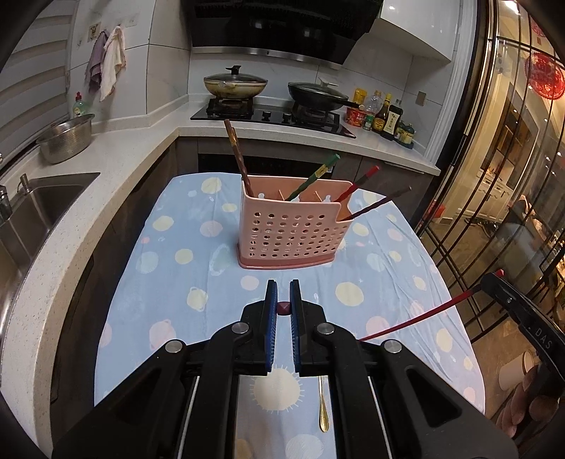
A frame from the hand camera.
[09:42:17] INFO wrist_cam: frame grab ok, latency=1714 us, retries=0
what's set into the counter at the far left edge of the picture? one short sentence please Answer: it's a sink with a dark metal basin.
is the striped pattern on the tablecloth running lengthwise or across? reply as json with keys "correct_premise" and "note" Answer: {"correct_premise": false, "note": "the tablecloth isn't striped, it has pale dots on it"}
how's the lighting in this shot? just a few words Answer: bright and fairly even
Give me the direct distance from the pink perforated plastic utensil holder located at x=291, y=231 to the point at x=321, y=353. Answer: About 26.1 cm.
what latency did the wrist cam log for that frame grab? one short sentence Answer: the logged latency was 1714 us.
